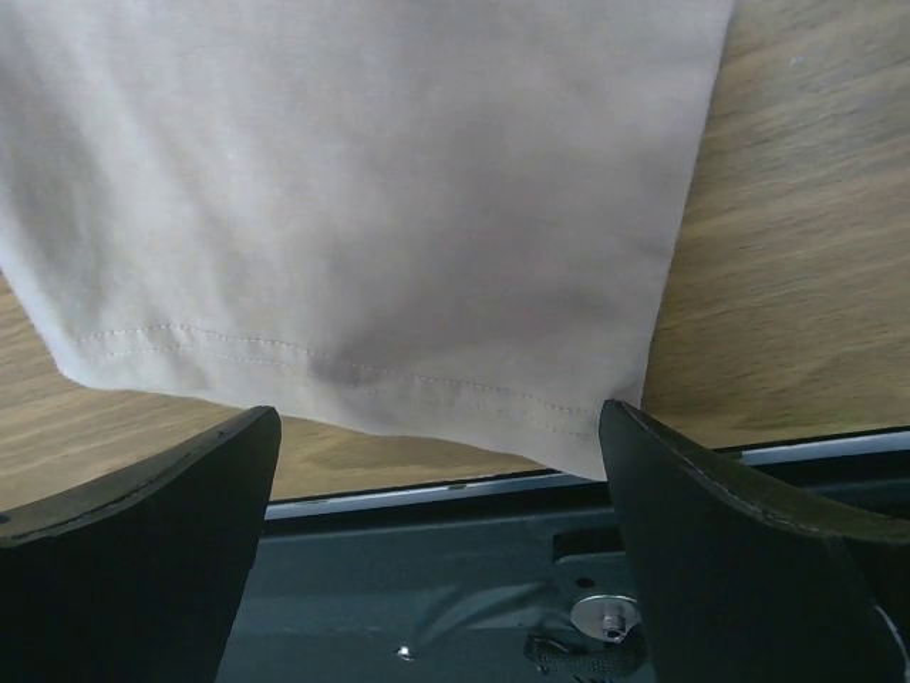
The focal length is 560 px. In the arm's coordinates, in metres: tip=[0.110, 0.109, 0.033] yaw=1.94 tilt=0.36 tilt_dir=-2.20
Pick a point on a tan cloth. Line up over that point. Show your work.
Tan cloth: pixel (384, 216)
Where the gripper would land: (448, 389)
Gap right in the image ≈ -0.014 m
Gap up in the image ≈ 0.050 m
Image right, in the arm's axes = (cos(yaw), sin(yaw)) = (cos(1.94), sin(1.94)) = (-0.361, 0.933)
Image up, in the arm's axes = (-sin(yaw), cos(yaw)) = (-0.933, -0.361)
Move = gap right × image right + gap up × image up = -0.014 × (-0.361, 0.933) + 0.050 × (-0.933, -0.361) = (-0.042, -0.031) m
Goal = tip + move = (0.110, 0.109) + (-0.042, -0.031) = (0.068, 0.078) m
Length of the move = √((-0.042)² + (-0.031)²) = 0.052 m
Lined up to begin with (within 0.02 m)? 0.052 ≥ 0.02, so no
